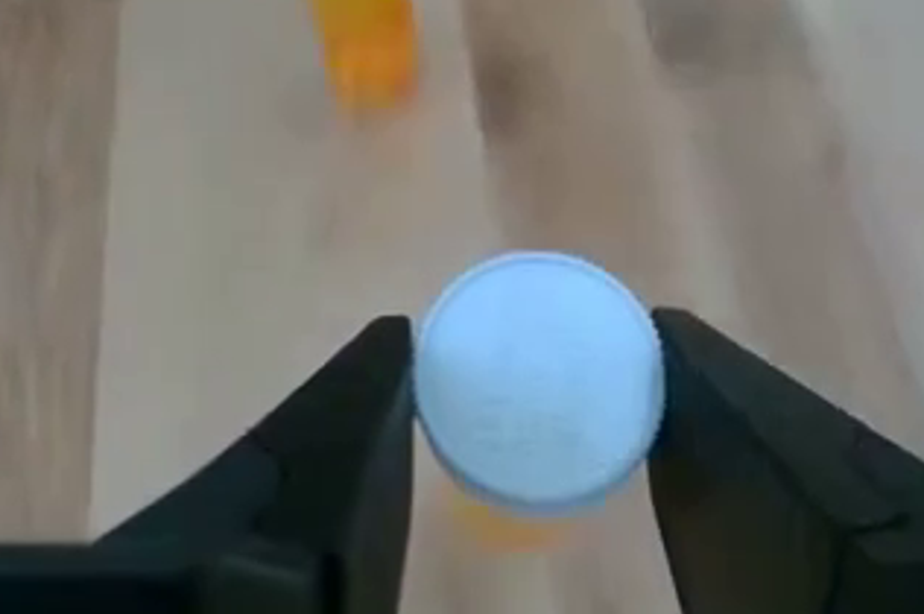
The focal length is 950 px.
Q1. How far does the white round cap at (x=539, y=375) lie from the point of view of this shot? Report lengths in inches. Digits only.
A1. 3.7

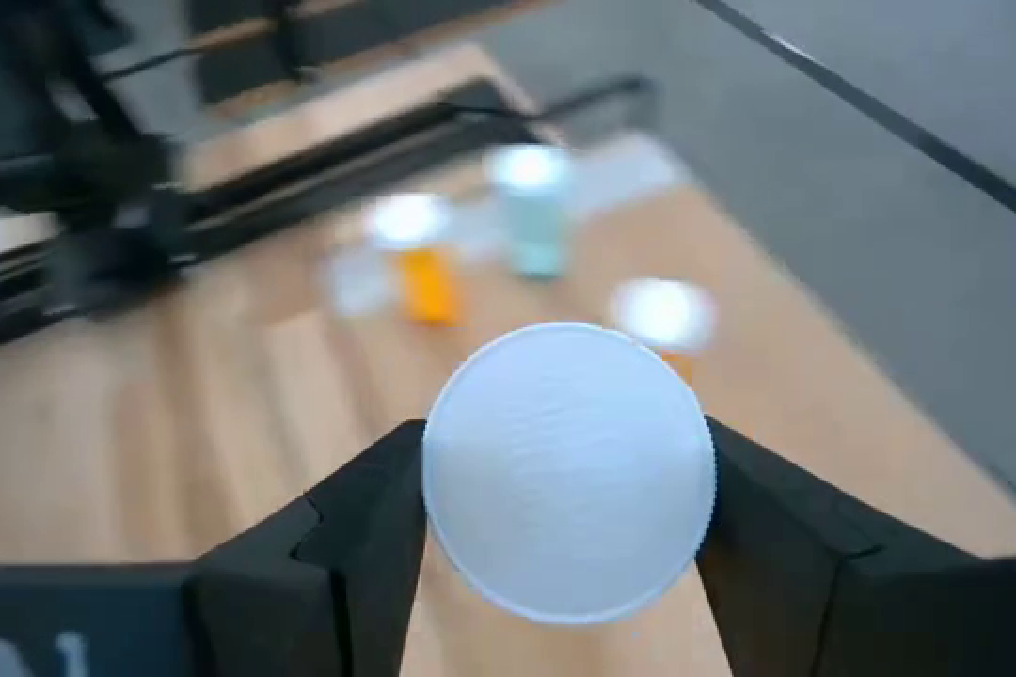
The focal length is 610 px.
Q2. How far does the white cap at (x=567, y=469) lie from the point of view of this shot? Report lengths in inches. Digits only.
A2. 3.6

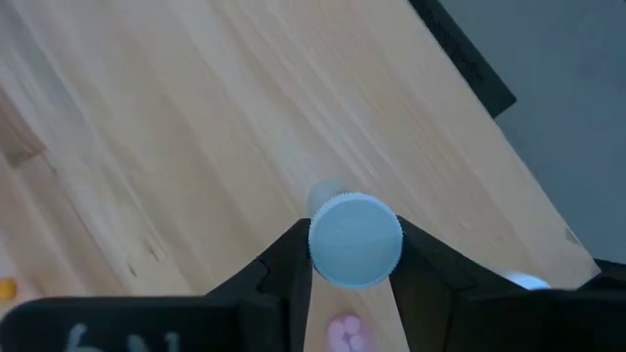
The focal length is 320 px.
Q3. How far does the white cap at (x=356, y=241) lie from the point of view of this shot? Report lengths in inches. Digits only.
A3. 3.4

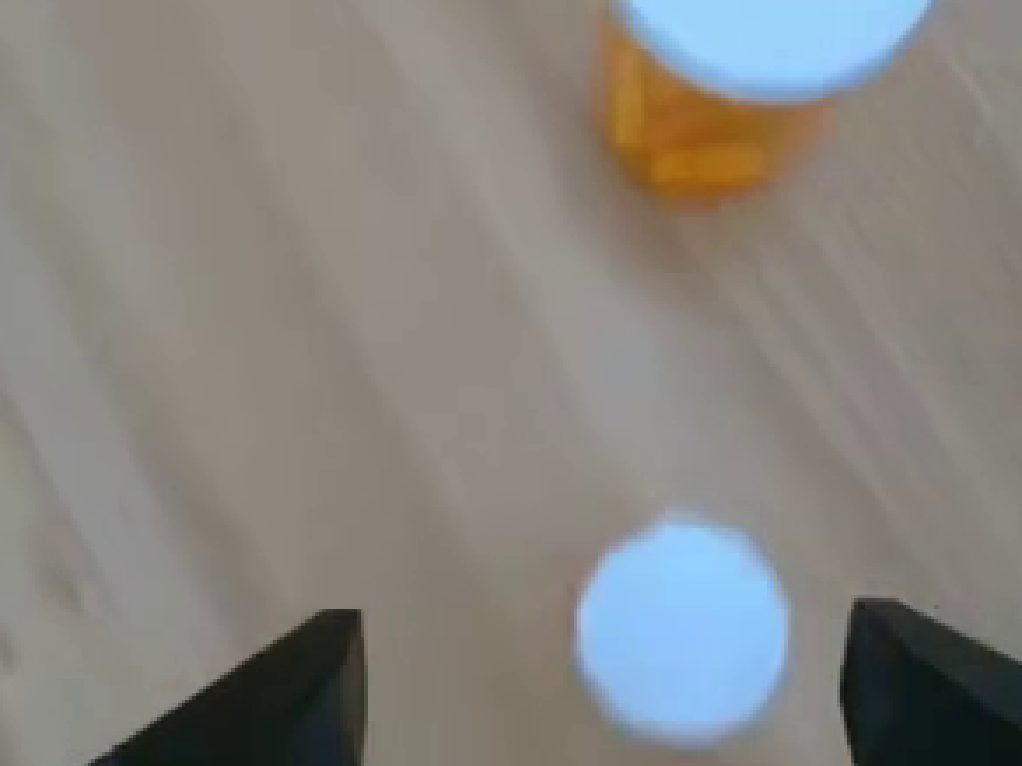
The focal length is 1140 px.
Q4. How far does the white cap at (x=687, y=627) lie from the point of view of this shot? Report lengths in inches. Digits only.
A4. 5.6

